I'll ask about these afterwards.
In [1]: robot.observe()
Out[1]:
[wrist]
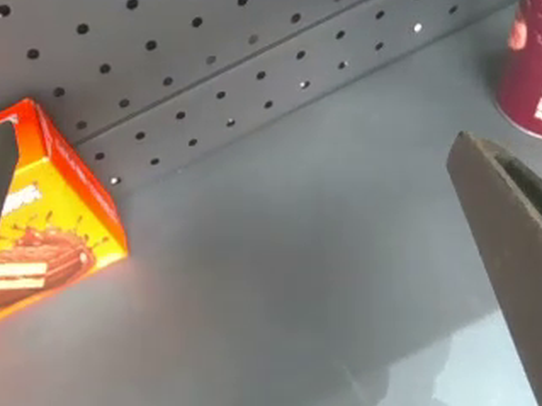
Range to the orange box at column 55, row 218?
249mm

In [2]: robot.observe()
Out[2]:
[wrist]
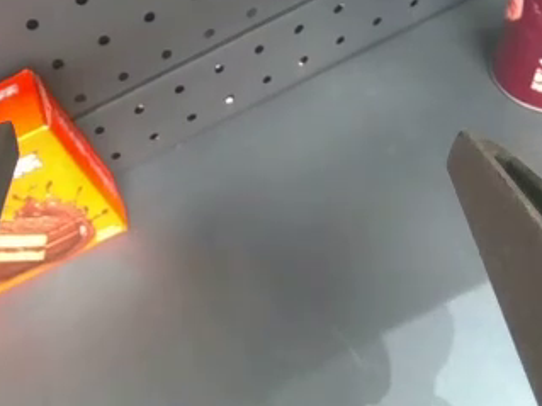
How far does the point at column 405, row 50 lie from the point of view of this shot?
349mm

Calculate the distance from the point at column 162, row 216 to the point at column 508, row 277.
225mm

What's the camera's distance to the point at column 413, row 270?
278mm

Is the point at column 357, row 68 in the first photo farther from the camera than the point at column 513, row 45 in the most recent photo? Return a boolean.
True

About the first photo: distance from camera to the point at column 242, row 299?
286mm

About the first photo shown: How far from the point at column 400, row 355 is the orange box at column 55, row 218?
169mm

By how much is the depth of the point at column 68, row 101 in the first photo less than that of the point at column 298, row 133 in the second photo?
68mm

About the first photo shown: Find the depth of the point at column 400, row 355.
264mm

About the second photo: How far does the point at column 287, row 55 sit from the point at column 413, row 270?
138mm

